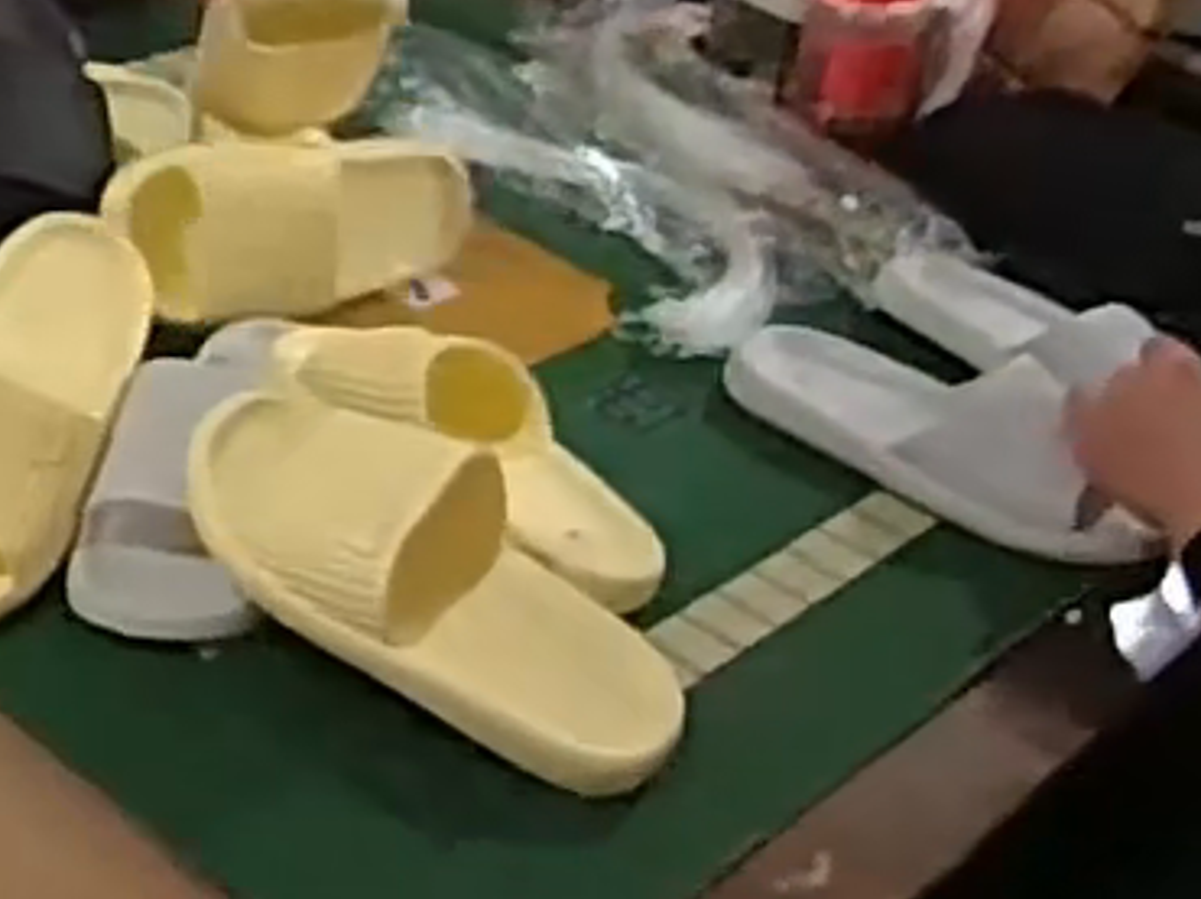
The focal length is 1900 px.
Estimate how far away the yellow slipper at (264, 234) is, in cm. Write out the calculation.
Edges: (101, 218), (468, 188)
Physical size across the line of sight ≈ 21.9 cm
Size in the image = √((468 - 101)² + (218 - 188)²) = 368 px
Distance = focal length · physical size / size in the image = 1900 · 21.9 / 368 = 113.1 cm
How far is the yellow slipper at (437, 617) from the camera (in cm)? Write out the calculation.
Edges: (199, 431), (685, 726)
Physical size across the line of sight ≈ 25.5 cm
Size in the image = √((685 - 199)² + (726 - 431)²) = 569 px
Distance = focal length · physical size / size in the image = 1900 · 25.5 / 569 = 85.1 cm
